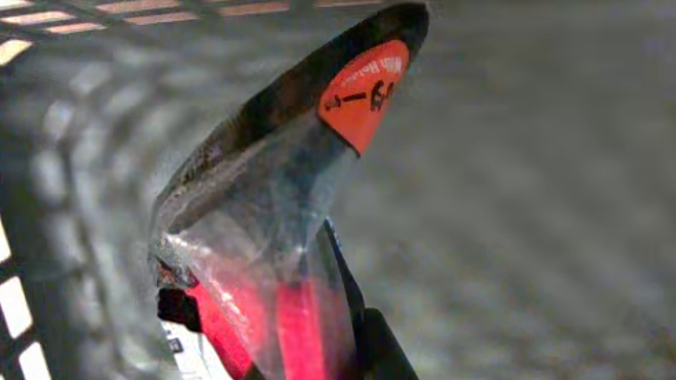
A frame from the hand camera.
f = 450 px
Camera distance of pixel (218, 36), in inches?
Answer:
7.5 inches
Work out whether pixel (91, 58) or pixel (128, 267) is the more distant one.
Answer:
pixel (128, 267)
Checking: how far is pixel (91, 58) from pixel (218, 36), in inches?
Answer:
2.2 inches
What distance is pixel (91, 98) from the camera at, in inches?
Answer:
7.8 inches
